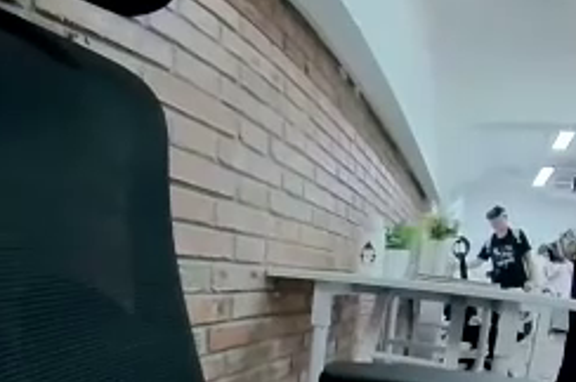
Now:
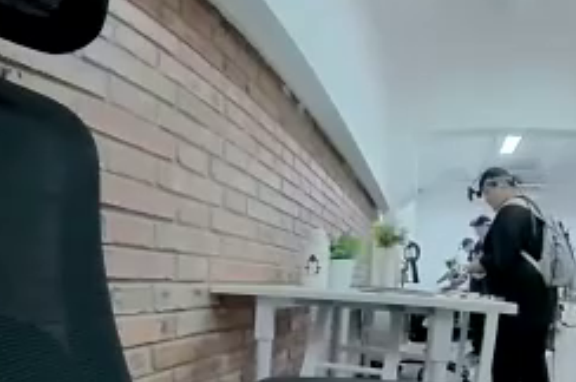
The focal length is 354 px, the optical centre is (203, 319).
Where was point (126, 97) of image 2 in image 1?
[190, 70]
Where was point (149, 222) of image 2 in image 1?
[210, 199]
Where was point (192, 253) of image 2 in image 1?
[250, 234]
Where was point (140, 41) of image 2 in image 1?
[203, 13]
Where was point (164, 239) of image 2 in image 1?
[223, 217]
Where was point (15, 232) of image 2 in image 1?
[84, 197]
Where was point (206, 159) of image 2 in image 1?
[266, 138]
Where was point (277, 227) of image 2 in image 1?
[332, 212]
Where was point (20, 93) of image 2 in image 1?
[89, 56]
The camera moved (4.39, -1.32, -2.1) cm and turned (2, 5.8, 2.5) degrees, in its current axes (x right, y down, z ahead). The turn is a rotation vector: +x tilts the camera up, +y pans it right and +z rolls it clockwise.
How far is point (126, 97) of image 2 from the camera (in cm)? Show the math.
Same point in image 1: (190, 70)
Lens distortion: too large to triangulate
Estimated depth ≈ 60.6 cm
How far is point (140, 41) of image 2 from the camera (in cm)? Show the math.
Same point in image 1: (203, 13)
Lens distortion: too large to triangulate
Estimated depth ≈ 60.8 cm
